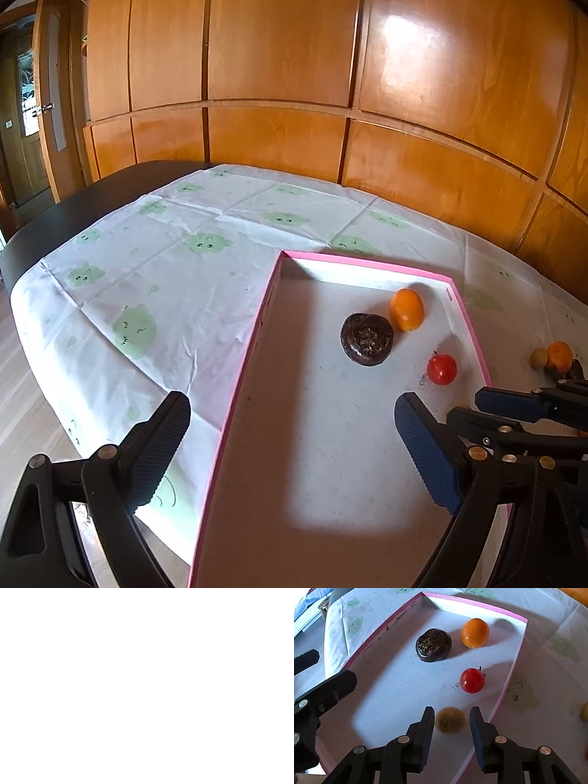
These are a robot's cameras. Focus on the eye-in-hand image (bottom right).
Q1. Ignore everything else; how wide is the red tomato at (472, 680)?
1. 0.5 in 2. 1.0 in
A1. 2. 1.0 in

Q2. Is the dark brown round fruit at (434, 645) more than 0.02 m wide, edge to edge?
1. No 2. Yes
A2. 2. Yes

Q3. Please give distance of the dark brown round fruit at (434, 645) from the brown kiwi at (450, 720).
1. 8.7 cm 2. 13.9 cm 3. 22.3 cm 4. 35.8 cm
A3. 1. 8.7 cm

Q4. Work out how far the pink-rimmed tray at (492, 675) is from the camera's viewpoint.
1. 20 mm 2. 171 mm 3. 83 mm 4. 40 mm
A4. 2. 171 mm

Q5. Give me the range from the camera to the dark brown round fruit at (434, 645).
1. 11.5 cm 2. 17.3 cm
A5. 2. 17.3 cm

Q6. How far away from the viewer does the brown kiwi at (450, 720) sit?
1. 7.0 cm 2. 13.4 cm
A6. 2. 13.4 cm

